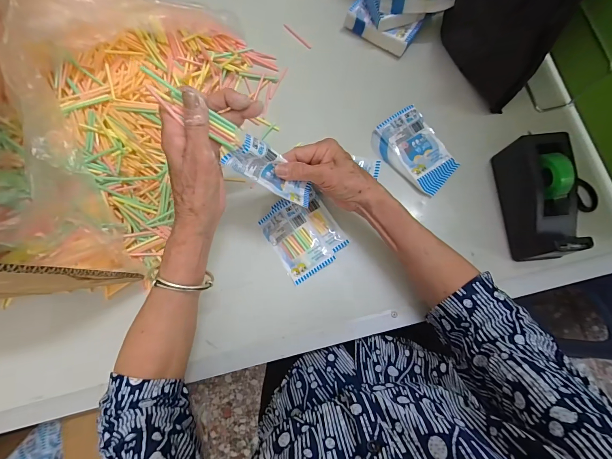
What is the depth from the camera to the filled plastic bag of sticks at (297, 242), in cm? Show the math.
Edges: (273, 205), (316, 272)
Actual span across the view ≈ 11.1 cm
Span in the image = √((316 - 273)² + (272 - 205)²) = 80 px
Focal length ≈ 310 px
Distance from the camera = focal length · actual span / span in the image = 310 · 11.1 / 80 = 43.0 cm
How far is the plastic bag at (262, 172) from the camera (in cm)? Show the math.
Edges: (222, 156), (309, 205)
Actual span across the view ≈ 11.0 cm
Span in the image = √((309 - 222)² + (205 - 156)²) = 100 px
Distance from the camera = focal length · actual span / span in the image = 310 · 11.0 / 100 = 34.1 cm
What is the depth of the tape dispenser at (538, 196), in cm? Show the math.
Edges: (532, 134), (559, 258)
Actual span across the view ≈ 16.0 cm
Span in the image = √((559 - 532)² + (258 - 134)²) = 127 px
Distance from the camera = focal length · actual span / span in the image = 310 · 16.0 / 127 = 39.1 cm
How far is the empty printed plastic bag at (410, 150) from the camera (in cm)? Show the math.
Edges: (386, 119), (444, 183)
Actual span across the view ≈ 12.7 cm
Span in the image = √((444 - 386)² + (183 - 119)²) = 86 px
Distance from the camera = focal length · actual span / span in the image = 310 · 12.7 / 86 = 45.8 cm
